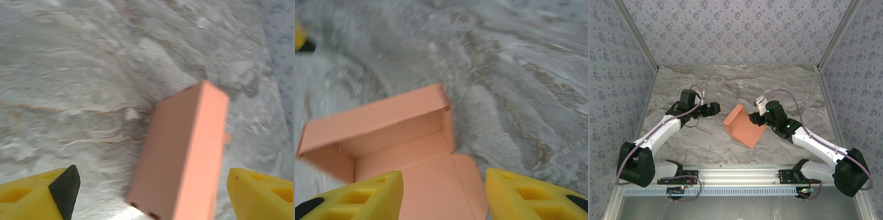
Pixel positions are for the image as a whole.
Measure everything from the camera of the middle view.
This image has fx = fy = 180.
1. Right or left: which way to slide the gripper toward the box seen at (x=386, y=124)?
left
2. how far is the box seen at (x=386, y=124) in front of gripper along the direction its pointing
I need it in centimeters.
around 8.1 centimetres
